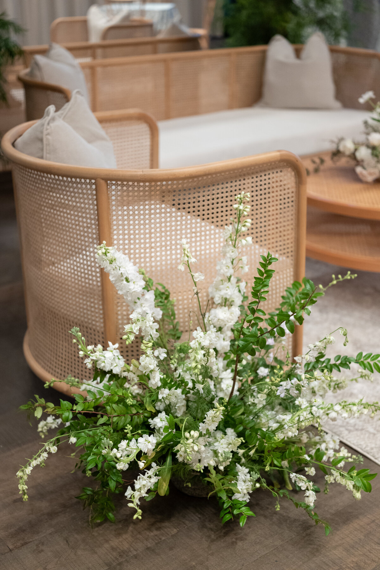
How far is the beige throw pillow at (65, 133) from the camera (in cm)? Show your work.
Endpoints: (14, 145), (112, 145)
Physical size ~ 32.3 cm
Apparent size = 112 - 14 = 98 px
Focal length ~ 610 px
Distance = focal length * physical size / apparent size = 610 * 32.3 / 98 = 201.1 cm
